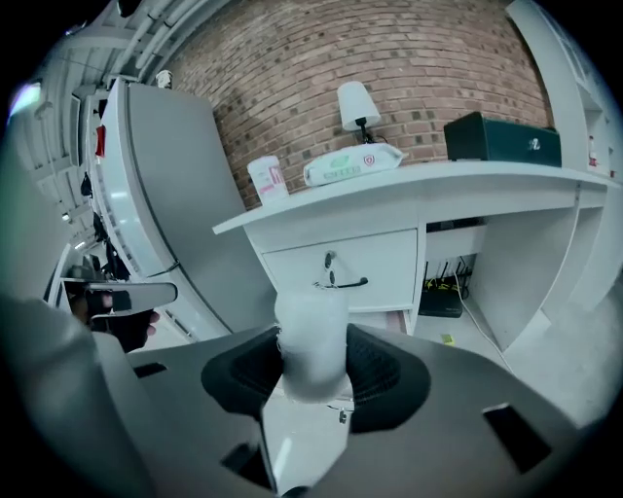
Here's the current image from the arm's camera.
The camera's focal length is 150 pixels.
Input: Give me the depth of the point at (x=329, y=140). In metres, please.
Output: 0.635
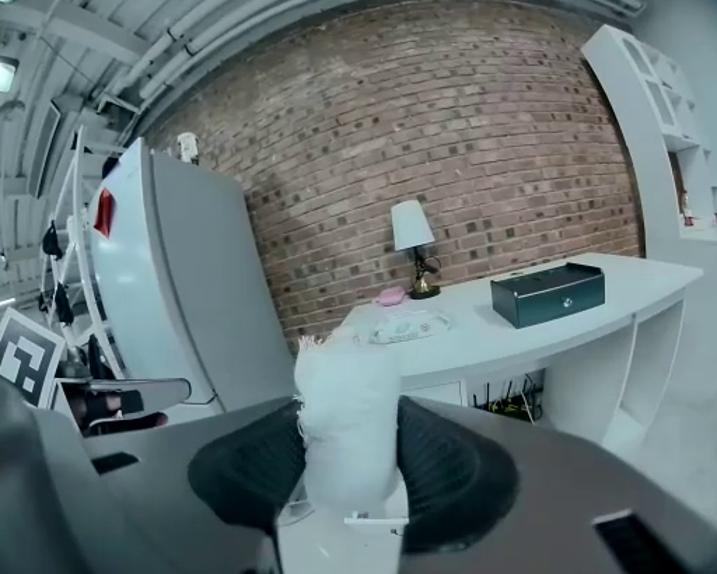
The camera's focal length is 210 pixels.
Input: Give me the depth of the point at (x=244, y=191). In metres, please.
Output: 1.037
